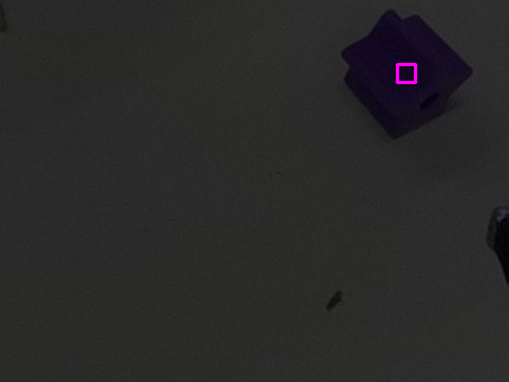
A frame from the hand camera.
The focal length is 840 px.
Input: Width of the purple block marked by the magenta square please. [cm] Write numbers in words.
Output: Three centimetres
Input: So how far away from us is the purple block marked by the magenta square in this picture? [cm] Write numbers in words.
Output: Twenty-seven centimetres
